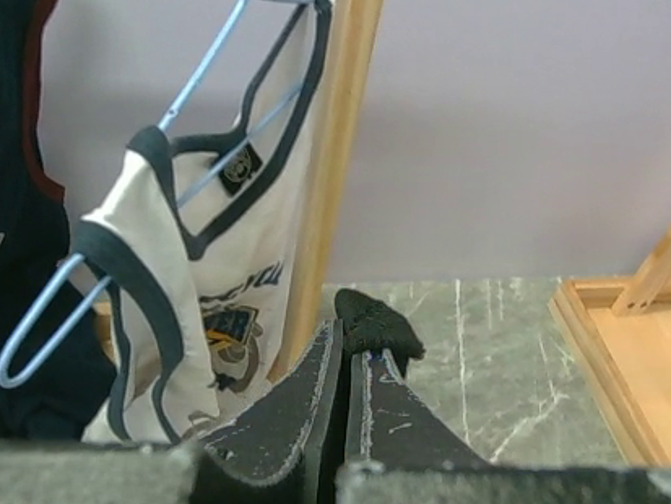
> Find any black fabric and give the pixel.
(377, 324)
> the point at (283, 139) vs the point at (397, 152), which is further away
the point at (397, 152)
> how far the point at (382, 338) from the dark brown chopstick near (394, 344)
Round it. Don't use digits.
not in the image
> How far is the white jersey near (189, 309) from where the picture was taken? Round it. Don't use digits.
forty centimetres
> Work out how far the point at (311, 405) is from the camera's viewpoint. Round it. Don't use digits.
nine centimetres
